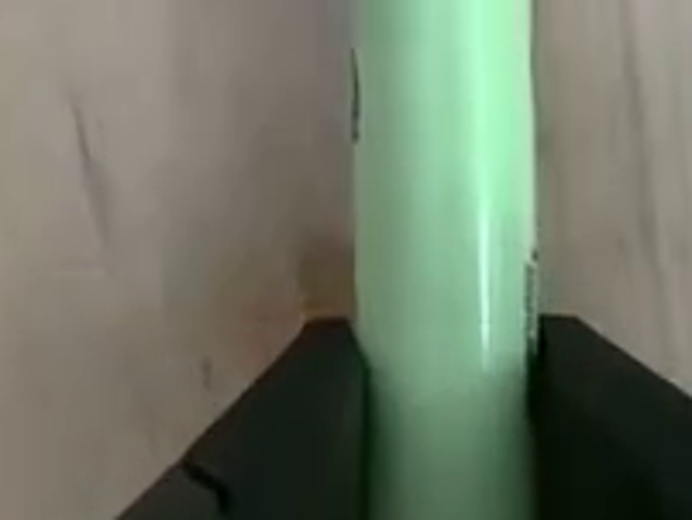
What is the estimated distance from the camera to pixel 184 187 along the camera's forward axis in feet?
0.39

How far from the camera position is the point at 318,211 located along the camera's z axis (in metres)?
0.12

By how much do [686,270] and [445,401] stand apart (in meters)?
0.03

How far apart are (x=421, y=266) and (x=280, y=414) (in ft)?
0.06

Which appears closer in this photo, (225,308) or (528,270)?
(528,270)

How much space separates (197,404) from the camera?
12.1 cm

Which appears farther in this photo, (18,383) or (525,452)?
(18,383)

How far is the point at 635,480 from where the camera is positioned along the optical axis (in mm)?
76

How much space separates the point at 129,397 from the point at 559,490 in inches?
2.00

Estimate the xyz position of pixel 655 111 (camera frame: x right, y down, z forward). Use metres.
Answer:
(0.031, -0.015, 0.110)

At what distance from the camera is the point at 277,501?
0.07 metres

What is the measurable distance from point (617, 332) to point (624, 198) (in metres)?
0.01

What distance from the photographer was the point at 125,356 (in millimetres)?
122

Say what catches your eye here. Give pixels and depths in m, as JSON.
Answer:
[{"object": "bright green marker", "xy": [445, 70], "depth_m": 0.094}]

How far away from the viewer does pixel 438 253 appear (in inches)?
3.69

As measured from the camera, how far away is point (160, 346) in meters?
0.12

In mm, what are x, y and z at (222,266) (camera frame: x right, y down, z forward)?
(-13, 1, 120)
